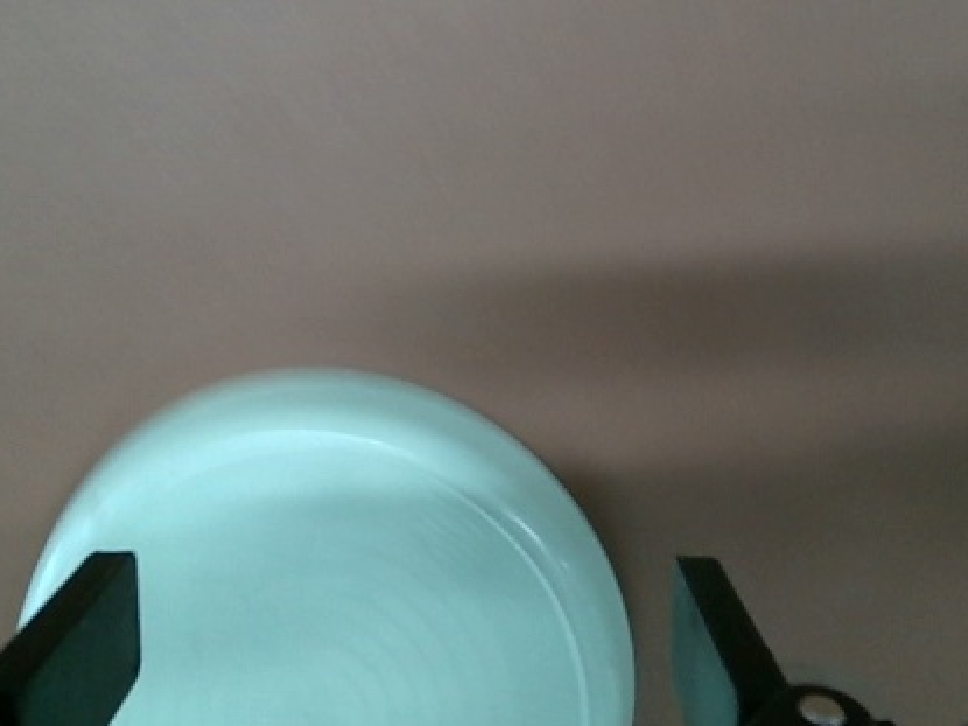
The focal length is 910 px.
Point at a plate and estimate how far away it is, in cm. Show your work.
Pixel: (381, 598)
Edge pixels: (33, 577), (614, 577)
Span in the image = 614 − 33 = 581 px
Physical span ≈ 15.6 cm
Depth = focal length × physical span / span in the image = 910 × 15.6 / 581 = 24.4 cm
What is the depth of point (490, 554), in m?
0.225
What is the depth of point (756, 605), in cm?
27.2
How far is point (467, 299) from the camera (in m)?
0.261
